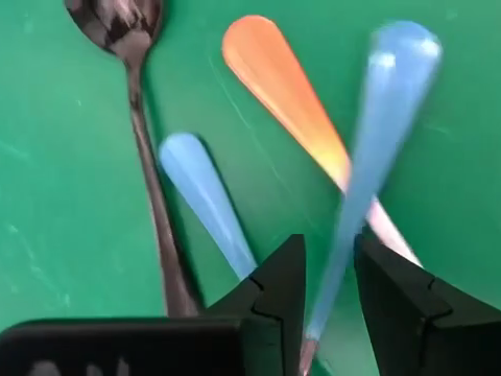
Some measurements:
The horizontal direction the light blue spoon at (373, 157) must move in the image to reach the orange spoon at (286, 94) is left.
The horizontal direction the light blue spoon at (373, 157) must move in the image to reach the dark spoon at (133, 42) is left.
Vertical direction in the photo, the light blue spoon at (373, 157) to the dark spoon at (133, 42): up.
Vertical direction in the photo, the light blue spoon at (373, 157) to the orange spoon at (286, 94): up.
